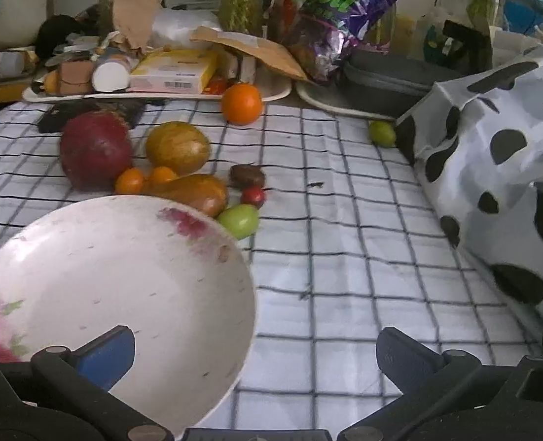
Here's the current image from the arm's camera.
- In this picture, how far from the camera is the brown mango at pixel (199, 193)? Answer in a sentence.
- The range from the camera to the brown mango at pixel (199, 193) is 0.287 meters.
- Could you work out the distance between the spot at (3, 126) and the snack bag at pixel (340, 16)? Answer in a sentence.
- A string stretched from the spot at (3, 126) to the snack bag at pixel (340, 16) would measure 0.507 meters.
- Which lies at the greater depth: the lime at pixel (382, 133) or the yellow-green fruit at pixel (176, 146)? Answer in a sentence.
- Of the lime at pixel (382, 133) and the yellow-green fruit at pixel (176, 146), the camera is farther from the lime.
